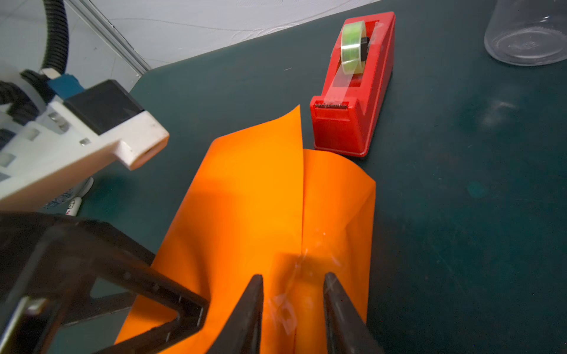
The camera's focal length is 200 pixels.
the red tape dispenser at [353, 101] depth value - 17.4 cm
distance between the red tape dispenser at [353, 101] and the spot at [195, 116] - 32.8 cm
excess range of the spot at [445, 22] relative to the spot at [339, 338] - 21.4 cm
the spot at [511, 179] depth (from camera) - 16.3 cm
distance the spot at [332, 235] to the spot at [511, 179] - 16.6 cm
